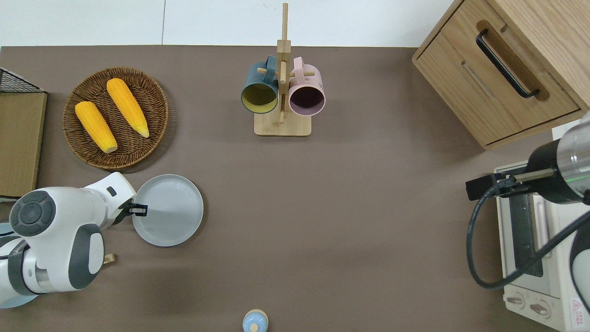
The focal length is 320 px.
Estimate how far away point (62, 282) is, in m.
0.509
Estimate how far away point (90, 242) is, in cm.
53.7
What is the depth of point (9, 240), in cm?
53.7
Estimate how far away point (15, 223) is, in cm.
47.7
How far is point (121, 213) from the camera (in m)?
0.691
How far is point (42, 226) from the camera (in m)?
0.480
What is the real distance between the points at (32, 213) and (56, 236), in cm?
4.8
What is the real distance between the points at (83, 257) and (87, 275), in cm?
3.4
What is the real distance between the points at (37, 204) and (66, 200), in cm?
3.7
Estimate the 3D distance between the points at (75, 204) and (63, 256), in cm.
8.2
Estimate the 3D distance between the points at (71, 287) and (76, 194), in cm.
15.1
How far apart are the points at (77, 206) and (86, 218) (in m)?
0.031
